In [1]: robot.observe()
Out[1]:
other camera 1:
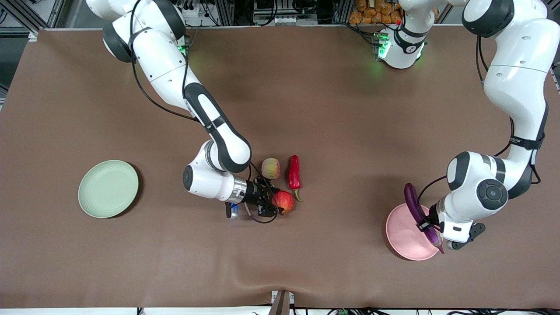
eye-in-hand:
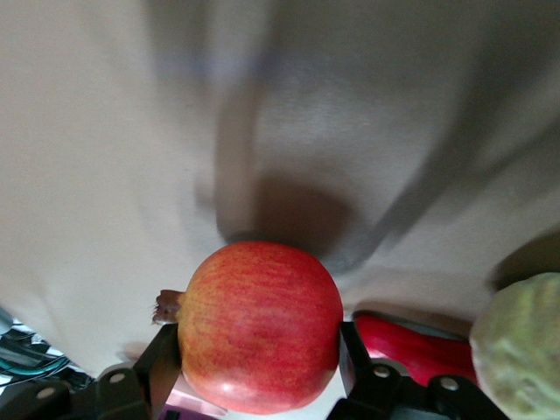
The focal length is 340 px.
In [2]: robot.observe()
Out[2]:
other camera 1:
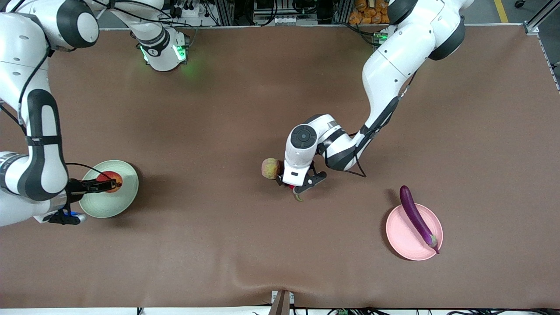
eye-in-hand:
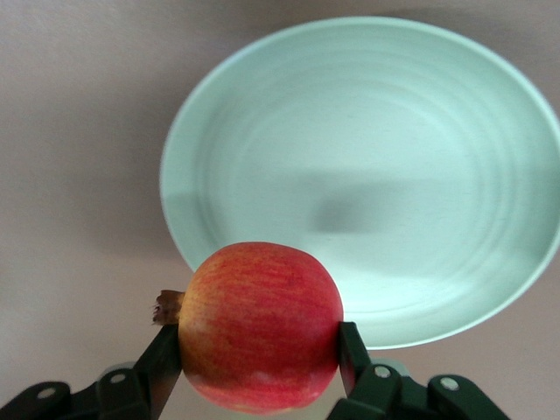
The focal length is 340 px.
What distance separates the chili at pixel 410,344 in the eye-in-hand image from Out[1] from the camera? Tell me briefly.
About 19.5 cm from the camera.
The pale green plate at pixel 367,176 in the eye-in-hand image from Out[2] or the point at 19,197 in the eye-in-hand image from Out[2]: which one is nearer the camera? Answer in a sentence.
The pale green plate at pixel 367,176 in the eye-in-hand image from Out[2] sits closer.
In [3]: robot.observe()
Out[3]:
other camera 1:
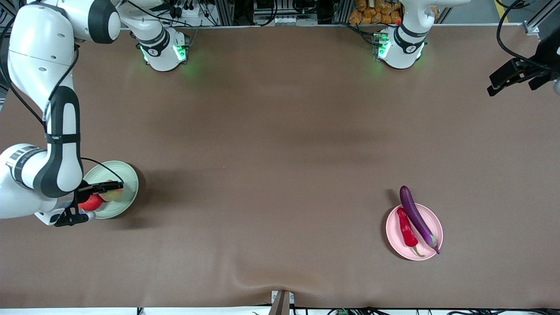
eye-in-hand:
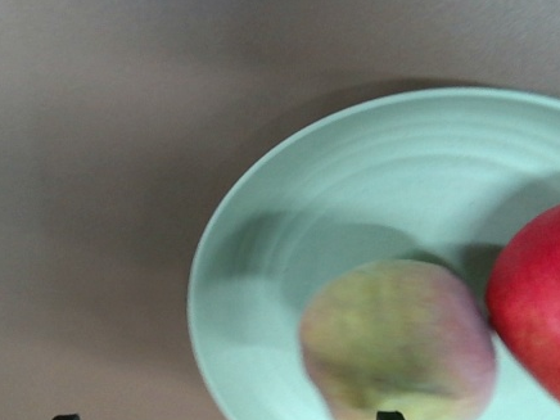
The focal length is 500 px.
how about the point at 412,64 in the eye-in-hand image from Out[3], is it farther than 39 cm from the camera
no
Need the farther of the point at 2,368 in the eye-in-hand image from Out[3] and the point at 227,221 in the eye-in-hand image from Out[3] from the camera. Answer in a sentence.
The point at 2,368 in the eye-in-hand image from Out[3] sits farther back.
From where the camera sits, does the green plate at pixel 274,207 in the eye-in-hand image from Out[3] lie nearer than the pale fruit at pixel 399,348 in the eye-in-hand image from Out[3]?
no
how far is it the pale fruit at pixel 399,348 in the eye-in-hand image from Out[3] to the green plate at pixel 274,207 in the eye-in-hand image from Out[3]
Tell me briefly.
8.6 cm
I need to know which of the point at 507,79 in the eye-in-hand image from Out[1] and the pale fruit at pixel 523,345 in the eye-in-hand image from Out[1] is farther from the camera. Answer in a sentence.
I think the pale fruit at pixel 523,345 in the eye-in-hand image from Out[1].
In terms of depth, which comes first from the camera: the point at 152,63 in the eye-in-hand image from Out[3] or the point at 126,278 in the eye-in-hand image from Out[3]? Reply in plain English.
Going with the point at 152,63 in the eye-in-hand image from Out[3].
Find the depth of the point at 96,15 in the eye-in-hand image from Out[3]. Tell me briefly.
About 22.1 cm from the camera.
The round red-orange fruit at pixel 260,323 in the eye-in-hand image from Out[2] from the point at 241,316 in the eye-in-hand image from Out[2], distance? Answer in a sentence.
That's roughly 0.8 cm.
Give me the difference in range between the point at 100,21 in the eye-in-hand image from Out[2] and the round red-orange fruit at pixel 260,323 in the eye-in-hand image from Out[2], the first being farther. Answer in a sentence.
It's 5.6 cm farther away.
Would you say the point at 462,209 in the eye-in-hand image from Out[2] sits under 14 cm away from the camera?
no
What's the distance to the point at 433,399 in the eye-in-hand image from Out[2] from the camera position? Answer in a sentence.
I'd estimate 9.9 cm.
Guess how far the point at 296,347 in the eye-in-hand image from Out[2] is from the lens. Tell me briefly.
Depth: 12.6 cm.
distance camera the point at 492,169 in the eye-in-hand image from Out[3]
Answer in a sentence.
The point at 492,169 in the eye-in-hand image from Out[3] sits about 20.1 cm away.
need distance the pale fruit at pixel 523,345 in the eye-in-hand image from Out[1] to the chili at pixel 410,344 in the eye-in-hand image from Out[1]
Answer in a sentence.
The distance is about 7.9 cm.
